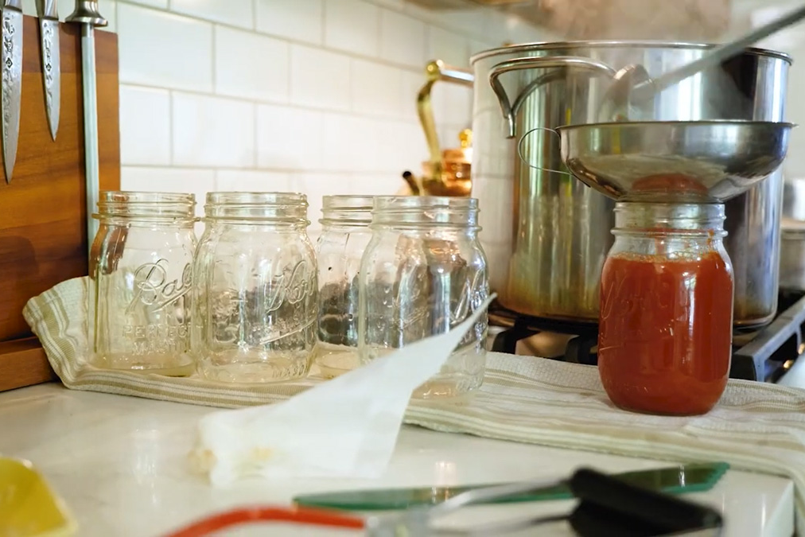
hey which is further back, the metal rod seen at column 90, row 129 or the glass jar filled with red tomato sauce
A: the metal rod
B: the glass jar filled with red tomato sauce
A
In this image, is the empty glass mason jar seen at column 424, row 284 narrower than 20 centimetres?
A: Yes
B: No
A
Tell me which of the empty glass mason jar seen at column 424, row 284 and the copper kettle sits nearer to the lens.
A: the empty glass mason jar
B: the copper kettle
A
Tell me how wide the glass jar filled with red tomato sauce is.
A: 4.6 centimetres
B: 12.7 centimetres
C: 21.1 centimetres
D: 7.7 centimetres
D
